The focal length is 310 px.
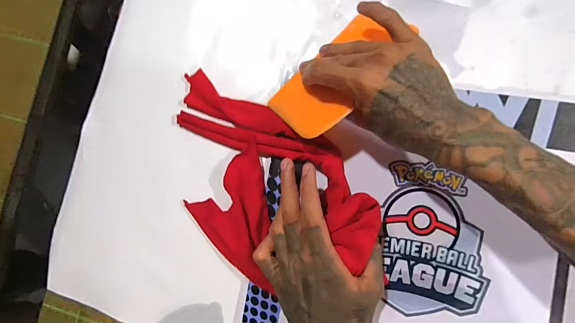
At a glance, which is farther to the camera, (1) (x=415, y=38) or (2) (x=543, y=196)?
(1) (x=415, y=38)

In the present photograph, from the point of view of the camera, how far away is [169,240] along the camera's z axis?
35.3 centimetres

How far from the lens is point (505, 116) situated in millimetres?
303

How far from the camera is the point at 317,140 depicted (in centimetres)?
32.0

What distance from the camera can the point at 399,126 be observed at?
0.828 feet

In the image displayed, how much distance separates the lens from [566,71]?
12.17 inches

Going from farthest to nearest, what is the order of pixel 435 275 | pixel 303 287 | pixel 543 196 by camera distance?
pixel 435 275, pixel 303 287, pixel 543 196

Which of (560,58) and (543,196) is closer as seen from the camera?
(543,196)

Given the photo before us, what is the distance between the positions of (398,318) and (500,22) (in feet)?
1.065

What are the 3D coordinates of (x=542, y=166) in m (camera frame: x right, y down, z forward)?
(0.178, 0.004, 0.214)

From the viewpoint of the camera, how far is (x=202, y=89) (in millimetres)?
349

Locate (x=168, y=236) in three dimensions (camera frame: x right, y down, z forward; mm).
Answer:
(-138, 87, 353)

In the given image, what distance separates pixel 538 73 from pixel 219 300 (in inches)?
16.29

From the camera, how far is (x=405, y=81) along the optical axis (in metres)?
0.242

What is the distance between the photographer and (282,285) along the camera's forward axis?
0.950 feet

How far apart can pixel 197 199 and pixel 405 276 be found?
9.34 inches

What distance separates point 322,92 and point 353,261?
16.1 centimetres

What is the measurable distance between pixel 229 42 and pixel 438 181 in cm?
27.4

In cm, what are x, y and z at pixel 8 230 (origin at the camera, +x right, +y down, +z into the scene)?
(-37.4, 9.2, 40.9)

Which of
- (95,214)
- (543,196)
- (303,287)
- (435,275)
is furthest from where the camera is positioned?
(95,214)

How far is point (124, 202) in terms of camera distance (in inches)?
13.96

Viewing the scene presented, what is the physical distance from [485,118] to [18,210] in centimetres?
55.9

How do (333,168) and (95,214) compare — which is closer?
(333,168)
